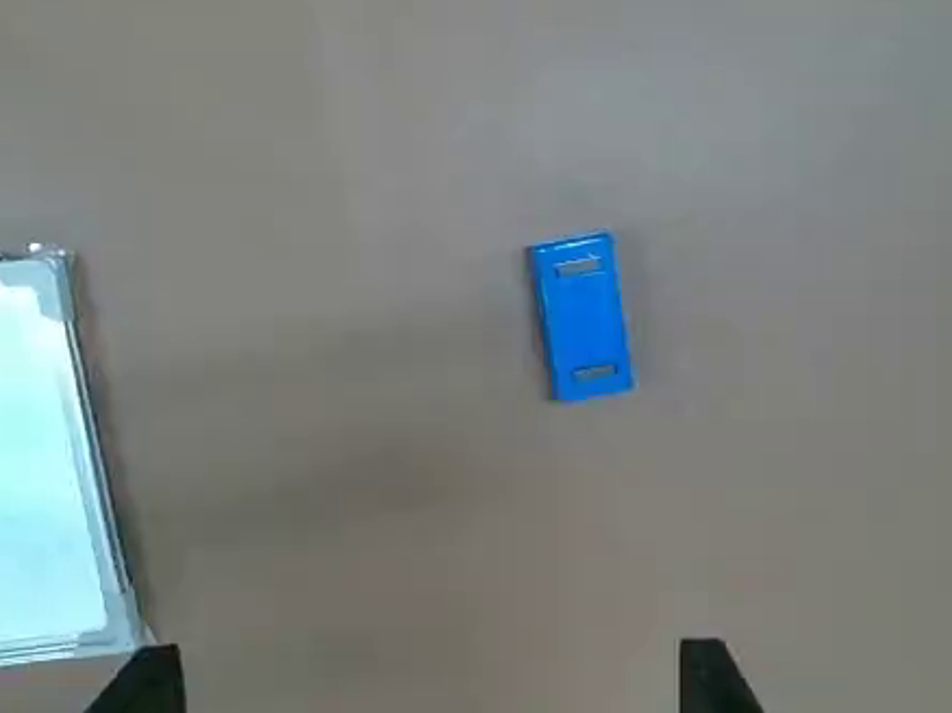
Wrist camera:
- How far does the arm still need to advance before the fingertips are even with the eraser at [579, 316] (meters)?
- The forward offset of the eraser at [579, 316] from the gripper's fingertips along the tool axis is 0.415 meters.
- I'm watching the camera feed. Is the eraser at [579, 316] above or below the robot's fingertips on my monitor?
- In the 2D image, the eraser at [579, 316] is above the robot's fingertips.
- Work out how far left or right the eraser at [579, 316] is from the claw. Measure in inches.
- Centering the tool tip on the eraser at [579, 316] calls for a sideways translation of 2.7 inches right.
